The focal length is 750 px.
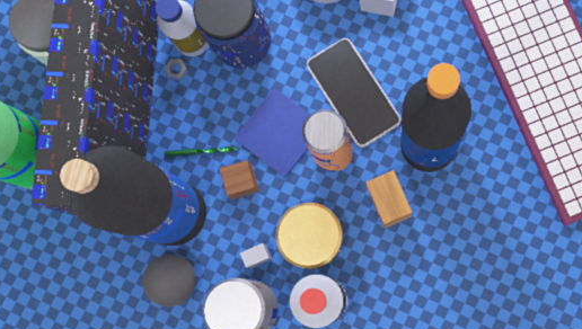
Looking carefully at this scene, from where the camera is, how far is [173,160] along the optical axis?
3.381ft

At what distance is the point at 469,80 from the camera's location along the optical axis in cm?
99.5

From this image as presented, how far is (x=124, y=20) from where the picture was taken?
941 mm

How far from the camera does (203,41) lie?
103.0 cm

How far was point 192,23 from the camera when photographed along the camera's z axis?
974 mm

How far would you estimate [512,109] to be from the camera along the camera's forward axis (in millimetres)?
969

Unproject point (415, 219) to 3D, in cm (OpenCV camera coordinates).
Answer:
(16.4, 7.2, 97.2)

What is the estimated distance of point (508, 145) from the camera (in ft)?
3.19

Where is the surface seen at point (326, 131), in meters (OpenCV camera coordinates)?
(0.042, -0.039, 0.871)

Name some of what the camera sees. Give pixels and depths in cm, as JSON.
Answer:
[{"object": "can", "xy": [239, 309], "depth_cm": 87.2}, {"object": "block", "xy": [389, 198], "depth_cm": 92.6}, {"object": "bottle", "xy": [434, 119], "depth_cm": 76.5}]

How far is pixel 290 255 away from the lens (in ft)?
3.12
